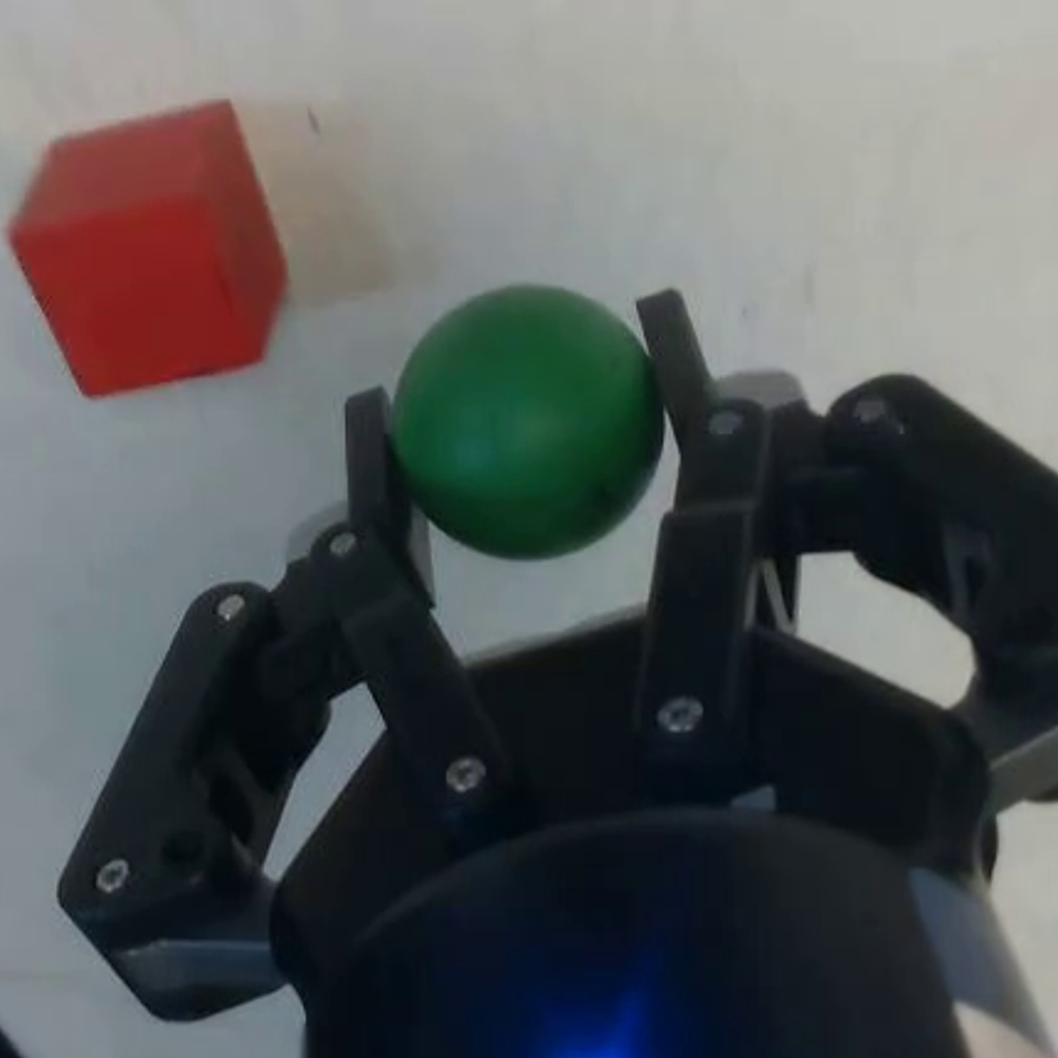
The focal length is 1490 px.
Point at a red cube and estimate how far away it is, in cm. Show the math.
Pixel: (151, 250)
Endpoints: (113, 126), (182, 379)
Size in pixels = √((182 − 113)² + (379 − 126)²) = 262 px
Actual size ≈ 6.6 cm
Depth = focal length × actual size / size in pixels = 1490 × 6.6 / 262 = 37.5 cm
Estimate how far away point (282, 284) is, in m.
0.40
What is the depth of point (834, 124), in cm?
36.6
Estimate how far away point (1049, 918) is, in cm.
56.5
